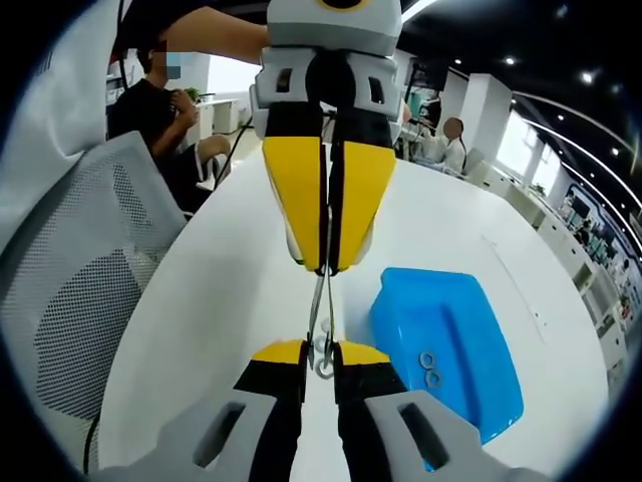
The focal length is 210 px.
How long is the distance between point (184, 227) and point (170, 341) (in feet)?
0.581

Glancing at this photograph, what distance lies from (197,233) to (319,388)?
0.768ft

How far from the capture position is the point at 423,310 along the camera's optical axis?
21.0cm

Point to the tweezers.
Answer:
(316,304)

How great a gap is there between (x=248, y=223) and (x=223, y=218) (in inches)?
1.61

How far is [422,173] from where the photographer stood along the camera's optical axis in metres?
0.654

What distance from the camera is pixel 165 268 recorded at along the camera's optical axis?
0.193 meters

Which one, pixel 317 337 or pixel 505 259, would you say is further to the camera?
pixel 505 259

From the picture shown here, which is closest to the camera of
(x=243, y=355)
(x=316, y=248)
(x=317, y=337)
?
(x=316, y=248)

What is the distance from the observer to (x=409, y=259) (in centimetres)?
27.8

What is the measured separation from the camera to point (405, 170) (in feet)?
2.044

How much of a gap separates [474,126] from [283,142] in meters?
4.412

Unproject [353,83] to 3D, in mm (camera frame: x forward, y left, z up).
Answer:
(82, -15, 80)

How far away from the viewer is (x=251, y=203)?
320 mm

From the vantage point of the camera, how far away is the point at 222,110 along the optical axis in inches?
118.48

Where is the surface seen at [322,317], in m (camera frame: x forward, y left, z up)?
(0.192, 0.000, -0.068)

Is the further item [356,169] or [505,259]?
[505,259]

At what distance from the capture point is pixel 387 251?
284 mm
